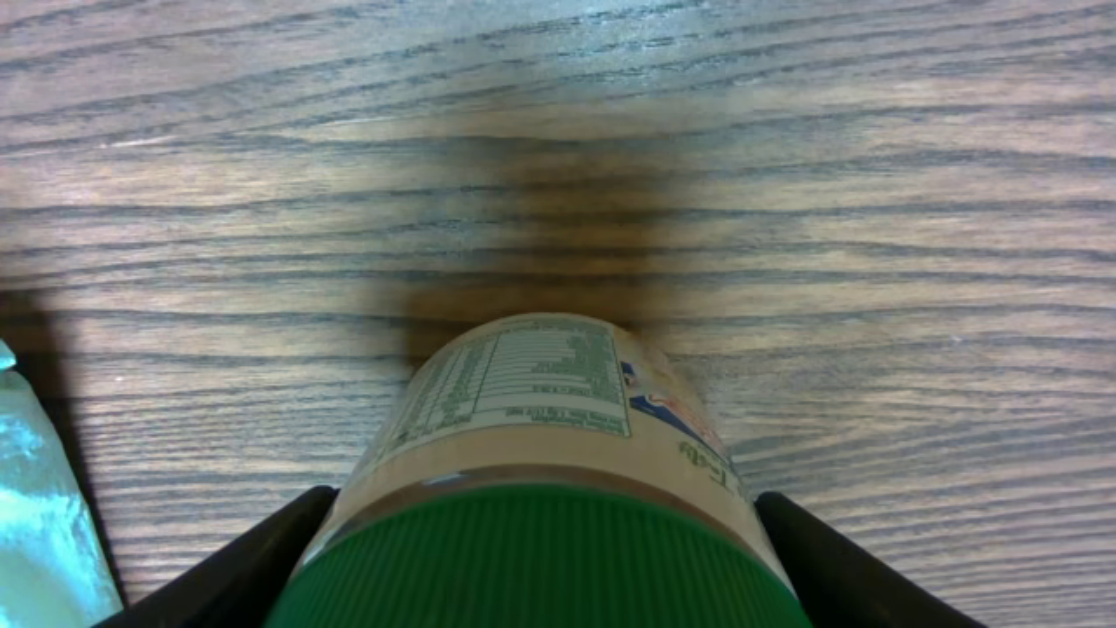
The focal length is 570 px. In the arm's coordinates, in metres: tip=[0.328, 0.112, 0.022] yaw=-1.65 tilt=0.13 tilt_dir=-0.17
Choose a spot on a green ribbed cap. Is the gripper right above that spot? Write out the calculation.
Green ribbed cap: pixel (529, 555)
Spot straight below the gripper: (552, 431)
Gap right in the picture ≈ -0.003 m
Gap up in the picture ≈ 0.021 m (measured in the arm's xy plane; from this camera angle, the point appears below the landing spot)
Picture right, in the arm's axes = (cos(yaw), sin(yaw)) = (cos(-1.65), sin(-1.65)) = (-0.079, -0.997)
Picture up, in the arm's axes = (-sin(yaw), cos(yaw)) = (0.997, -0.079)
Move = gap right × picture right + gap up × picture up = -0.003 × (-0.079, -0.997) + 0.021 × (0.997, -0.079) = (0.021, 0.001) m
Target = tip + move = (0.328, 0.112) + (0.021, 0.001) = (0.349, 0.113) m
Length of the move = √(0.021² + 0.001²) = 0.021 m
Lined up (within 0.02 m)? 0.021 ≥ 0.02, so no
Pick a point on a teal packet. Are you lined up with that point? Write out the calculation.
Teal packet: pixel (56, 578)
Spot straight below the gripper: (552, 431)
Gap right in the picture ≈ -0.109 m
Gap up in the picture ≈ -0.031 m
Picture right, in the arm's axes = (cos(yaw), sin(yaw)) = (cos(-1.65), sin(-1.65)) = (-0.079, -0.997)
Picture up, in the arm's axes = (-sin(yaw), cos(yaw)) = (0.997, -0.079)
Move = gap right × picture right + gap up × picture up = -0.109 × (-0.079, -0.997) + (-0.031) × (0.997, -0.079) = (-0.022, 0.111) m
Target = tip + move = (0.328, 0.112) + (-0.022, 0.111) = (0.306, 0.223) m
Length of the move = √((-0.022)² + 0.111²) = 0.113 m
Lined up (within 0.02 m)? 0.113 ≥ 0.02, so no
